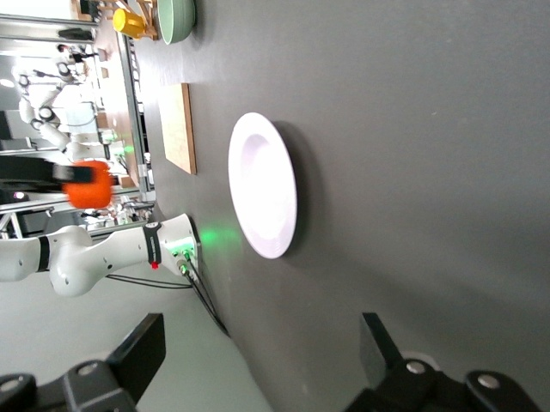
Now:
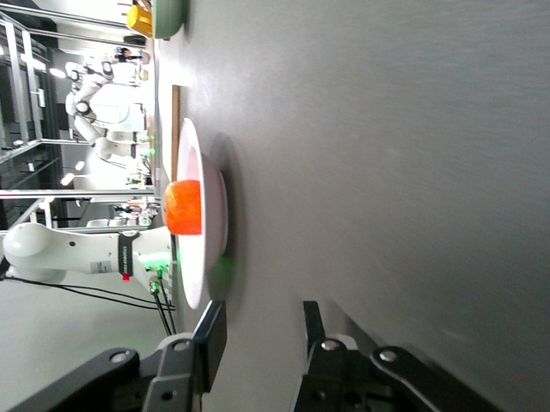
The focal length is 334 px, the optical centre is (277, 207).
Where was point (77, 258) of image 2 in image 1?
[112, 253]
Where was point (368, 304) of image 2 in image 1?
[452, 201]
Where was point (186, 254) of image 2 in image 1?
[249, 223]
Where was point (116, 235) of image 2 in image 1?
[140, 229]
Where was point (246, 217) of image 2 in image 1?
[322, 179]
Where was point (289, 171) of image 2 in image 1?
[372, 139]
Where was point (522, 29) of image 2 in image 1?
[529, 63]
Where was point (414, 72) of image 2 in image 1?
[473, 79]
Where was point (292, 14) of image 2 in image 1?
[366, 39]
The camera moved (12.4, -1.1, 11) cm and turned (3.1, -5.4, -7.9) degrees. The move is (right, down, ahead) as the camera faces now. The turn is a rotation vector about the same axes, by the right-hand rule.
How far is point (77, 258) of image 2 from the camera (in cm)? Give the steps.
Same point in image 1: (112, 253)
Lens distortion: small
With the camera's turn undone = (112, 253) rotated by (-3.1, 5.4, 7.9) degrees = (143, 249)
Parallax in x = 143 - 77 = 66 px
Pixels from centre = 143 - 277 = -134 px
Depth = (focal length * move right - pixels from centre * move ahead) / parallax = (334 * 12.4 - (-134) * 11) / 66 = (4141.6 - (-1474)) / 66 = 5615.6 / 66 = 85.1 cm
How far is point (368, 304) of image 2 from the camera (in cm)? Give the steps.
Same point in image 1: (452, 201)
Lens distortion: small
With the camera's turn undone = (452, 201) rotated by (-3.1, 5.4, 7.9) degrees = (493, 247)
Parallax in x = 493 - 368 = 125 px
Pixels from centre = 493 - 277 = 216 px
Depth = (focal length * move right - pixels from centre * move ahead) / parallax = (334 * 12.4 - 216 * 11) / 125 = (4141.6 - 2376) / 125 = 1765.6 / 125 = 14.1 cm
